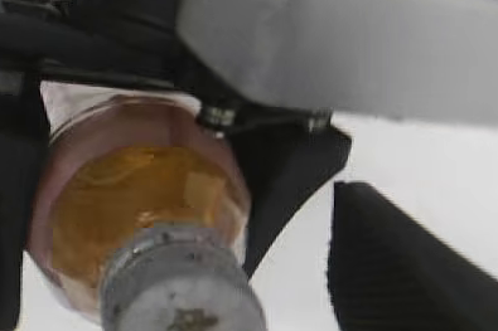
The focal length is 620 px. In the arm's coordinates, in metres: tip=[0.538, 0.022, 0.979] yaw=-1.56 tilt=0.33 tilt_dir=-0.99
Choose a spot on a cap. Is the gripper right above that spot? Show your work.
Cap: pixel (184, 329)
Spot straight below the gripper: (171, 234)
Offset right in the picture ~ -0.002 m
Offset up in the picture ~ -0.011 m
Picture right, in the arm's axes = (cos(yaw), sin(yaw)) = (cos(-1.56), sin(-1.56)) = (0.011, -1.000)
Picture up, in the arm's axes = (-sin(yaw), cos(yaw)) = (1.000, 0.011)
Move = offset right * picture right + offset up * picture up = -0.002 * (0.011, -1.000) + (-0.011) * (1.000, 0.011) = (-0.011, 0.002) m
Goal = tip + move = (0.538, 0.022) + (-0.011, 0.002) = (0.527, 0.024) m
Distance to move = sqrt((-0.011)**2 + 0.002**2) = 0.011 m
Lined up (within 0.02 m)? 0.011 < 0.02, so yes
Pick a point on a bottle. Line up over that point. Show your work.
Bottle: pixel (136, 190)
Spot straight below the gripper: (171, 234)
Offset right in the picture ~ -0.001 m
Offset up in the picture ~ 0.000 m
Picture right, in the arm's axes = (cos(yaw), sin(yaw)) = (cos(-1.56), sin(-1.56)) = (0.011, -1.000)
Picture up, in the arm's axes = (-sin(yaw), cos(yaw)) = (1.000, 0.011)
Move = offset right * picture right + offset up * picture up = -0.001 * (0.011, -1.000) + 0.000 * (1.000, 0.011) = (0.000, 0.001) m
Goal = tip + move = (0.538, 0.022) + (0.000, 0.001) = (0.538, 0.023) m
Distance to move = sqrt(0.000**2 + 0.001**2) = 0.001 m
Lined up already (within 0.02 m)? 0.001 < 0.02, so yes
